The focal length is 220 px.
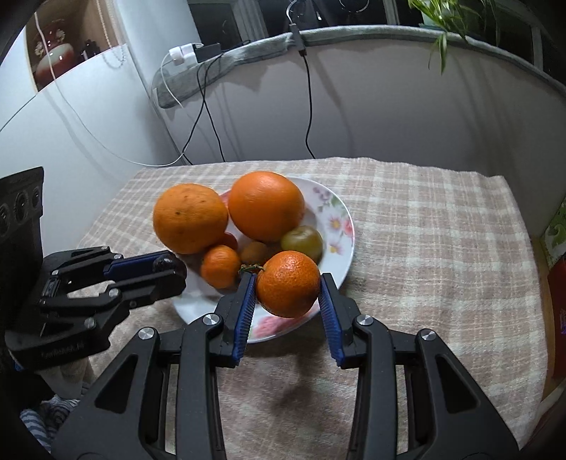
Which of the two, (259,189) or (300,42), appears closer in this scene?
(259,189)

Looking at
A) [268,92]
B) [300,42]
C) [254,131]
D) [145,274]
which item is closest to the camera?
[145,274]

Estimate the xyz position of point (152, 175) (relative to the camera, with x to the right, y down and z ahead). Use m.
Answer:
(-0.323, -0.117, 0.450)

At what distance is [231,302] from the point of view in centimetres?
9.3

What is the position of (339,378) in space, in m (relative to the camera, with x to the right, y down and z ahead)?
(0.038, 0.109, 0.121)

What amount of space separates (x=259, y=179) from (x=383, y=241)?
12.9 centimetres

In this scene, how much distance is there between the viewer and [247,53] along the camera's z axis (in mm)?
327

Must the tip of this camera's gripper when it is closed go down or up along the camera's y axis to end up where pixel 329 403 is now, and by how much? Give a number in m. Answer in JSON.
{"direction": "down", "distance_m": 0.087}

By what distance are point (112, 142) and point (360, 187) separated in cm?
61.3

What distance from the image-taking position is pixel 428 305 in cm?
13.7

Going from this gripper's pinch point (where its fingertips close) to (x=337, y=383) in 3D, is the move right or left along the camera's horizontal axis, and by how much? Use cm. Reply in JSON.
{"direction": "right", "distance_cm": 3.6}

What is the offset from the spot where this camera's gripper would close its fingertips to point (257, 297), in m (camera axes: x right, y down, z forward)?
(-0.016, 0.003, -0.017)

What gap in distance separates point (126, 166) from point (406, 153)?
70.6 centimetres

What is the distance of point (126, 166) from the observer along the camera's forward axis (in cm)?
48.1

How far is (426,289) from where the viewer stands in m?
0.15

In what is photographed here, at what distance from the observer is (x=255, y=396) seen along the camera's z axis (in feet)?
0.40

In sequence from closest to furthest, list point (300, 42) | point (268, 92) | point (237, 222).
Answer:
point (237, 222), point (300, 42), point (268, 92)

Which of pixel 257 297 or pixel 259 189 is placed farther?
pixel 259 189

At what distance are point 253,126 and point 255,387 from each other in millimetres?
503

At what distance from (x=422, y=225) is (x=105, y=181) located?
66.9 cm

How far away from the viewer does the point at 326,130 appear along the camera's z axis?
42.4cm

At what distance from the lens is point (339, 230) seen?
0.18 meters

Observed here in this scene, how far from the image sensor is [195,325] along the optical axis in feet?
0.24

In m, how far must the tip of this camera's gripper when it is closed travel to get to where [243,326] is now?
0.05

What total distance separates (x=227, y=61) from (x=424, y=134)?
425mm

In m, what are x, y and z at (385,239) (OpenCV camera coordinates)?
(0.096, 0.015, 0.194)

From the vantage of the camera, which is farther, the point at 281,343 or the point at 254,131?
the point at 254,131
